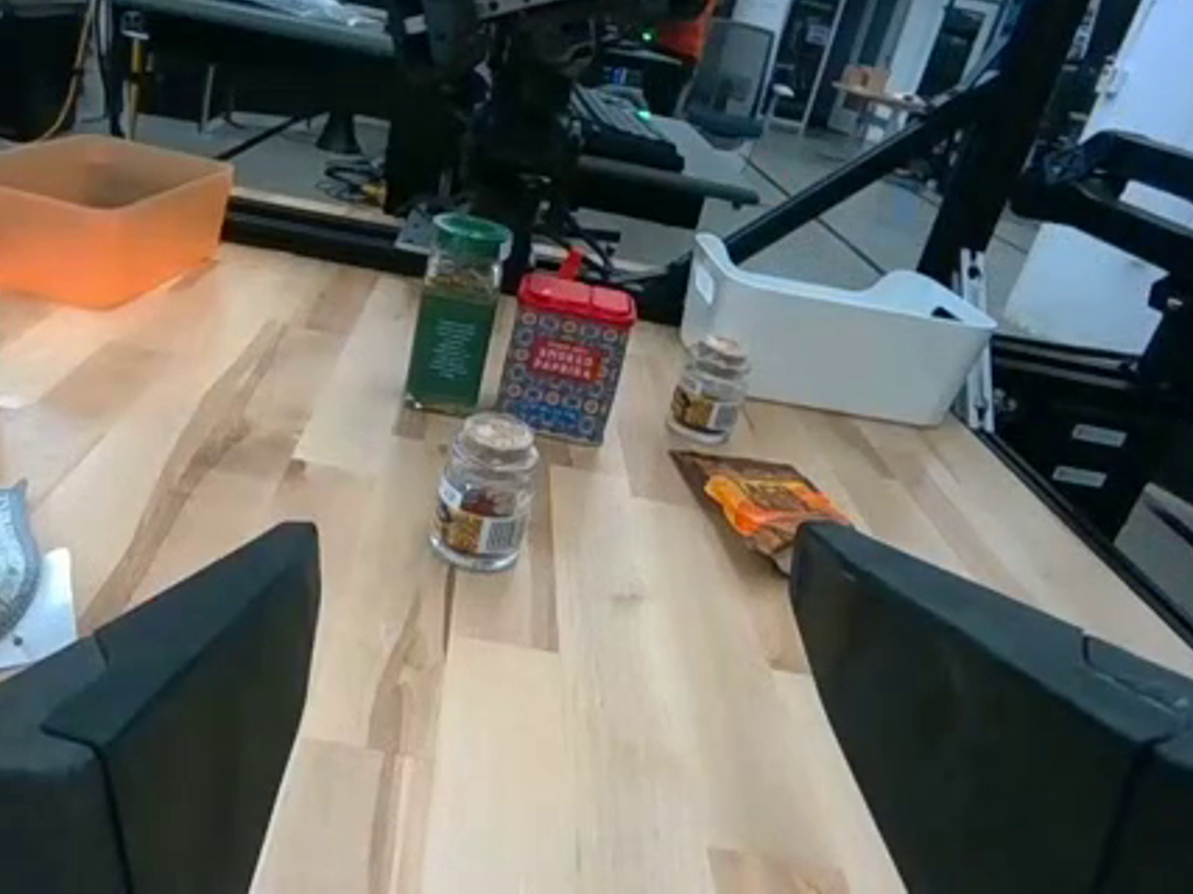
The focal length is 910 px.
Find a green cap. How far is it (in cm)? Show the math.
Position in the image: (473, 238)
Endpoints: (438, 231), (510, 241)
Size in the image = √((510 − 438)² + (241 − 231)²) = 73 px
Actual size ≈ 3.9 cm
Distance = focal length × actual size ÷ size in the image = 910 × 3.9 ÷ 73 = 48.6 cm
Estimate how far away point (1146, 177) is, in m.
0.72
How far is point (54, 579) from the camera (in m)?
0.32
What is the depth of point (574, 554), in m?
0.42
